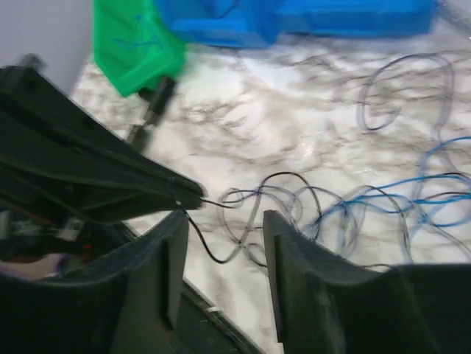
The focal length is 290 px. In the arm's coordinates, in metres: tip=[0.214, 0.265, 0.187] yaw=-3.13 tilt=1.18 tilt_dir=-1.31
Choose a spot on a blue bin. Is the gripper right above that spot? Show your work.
Blue bin: at (234, 23)
Where the gripper would land: (317, 232)
Gap right in the picture ≈ -0.058 m
Gap up in the picture ≈ 0.229 m
Picture right, in the arm's axes = (cos(yaw), sin(yaw)) = (cos(-3.13), sin(-3.13)) = (-1.000, -0.012)
Picture up, in the arm's axes = (-sin(yaw), cos(yaw)) = (0.012, -1.000)
Move = gap right × picture right + gap up × picture up = -0.058 × (-1.000, -0.012) + 0.229 × (0.012, -1.000) = (0.061, -0.228) m
Goal = tip + move = (0.214, 0.265) + (0.061, -0.228) = (0.275, 0.037) m
Distance to move = √(0.061² + (-0.228)²) = 0.236 m
Lined up (within 0.02 m)? 0.236 ≥ 0.02, so no
